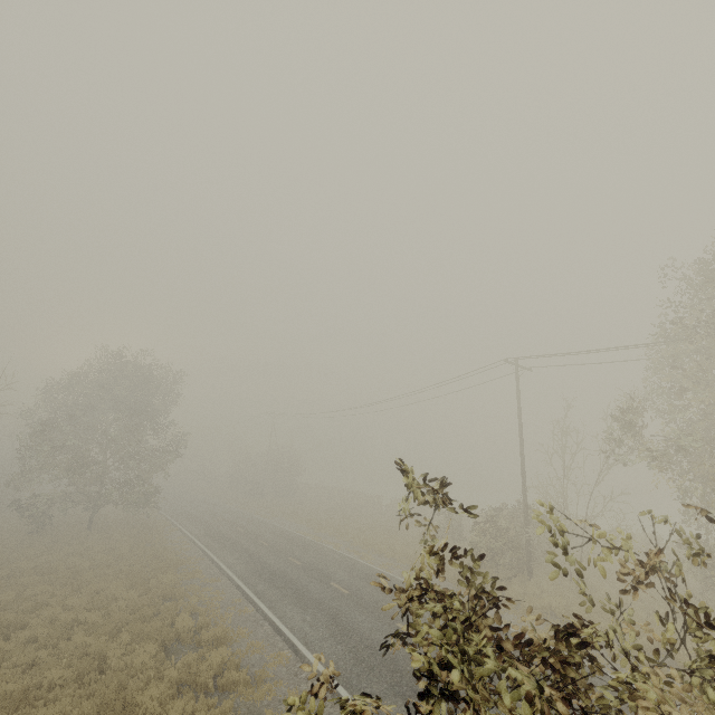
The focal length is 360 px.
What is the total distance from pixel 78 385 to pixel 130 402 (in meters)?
3.69

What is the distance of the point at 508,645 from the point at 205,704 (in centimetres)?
995

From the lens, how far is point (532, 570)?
62.4 feet

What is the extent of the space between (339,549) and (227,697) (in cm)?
1547

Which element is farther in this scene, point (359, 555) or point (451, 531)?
point (451, 531)

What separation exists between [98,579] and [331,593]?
11.8m

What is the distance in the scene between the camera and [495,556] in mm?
19219

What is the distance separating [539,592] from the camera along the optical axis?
16.7m

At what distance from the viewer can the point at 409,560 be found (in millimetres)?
21922

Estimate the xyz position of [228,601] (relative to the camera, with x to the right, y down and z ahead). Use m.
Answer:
(-5.67, 10.73, 15.72)

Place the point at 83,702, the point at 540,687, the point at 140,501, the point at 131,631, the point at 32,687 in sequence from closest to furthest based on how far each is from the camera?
the point at 540,687 → the point at 83,702 → the point at 32,687 → the point at 131,631 → the point at 140,501

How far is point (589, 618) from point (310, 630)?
38.2 feet

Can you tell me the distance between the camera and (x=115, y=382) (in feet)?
90.6

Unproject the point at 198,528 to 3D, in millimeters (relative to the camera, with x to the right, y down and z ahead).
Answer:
(-12907, 13903, 28984)

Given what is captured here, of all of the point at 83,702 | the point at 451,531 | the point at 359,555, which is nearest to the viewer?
the point at 83,702

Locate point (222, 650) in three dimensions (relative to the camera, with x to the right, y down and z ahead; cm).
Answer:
(-404, 879, 1072)

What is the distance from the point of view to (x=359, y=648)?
11695mm

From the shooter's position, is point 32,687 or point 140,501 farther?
point 140,501

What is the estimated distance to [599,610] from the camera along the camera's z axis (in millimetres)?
14898

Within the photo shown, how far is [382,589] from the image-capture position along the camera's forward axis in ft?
11.5

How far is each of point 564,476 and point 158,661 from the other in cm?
1978

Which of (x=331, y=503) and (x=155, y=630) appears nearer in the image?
(x=155, y=630)

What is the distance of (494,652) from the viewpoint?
3.09 m
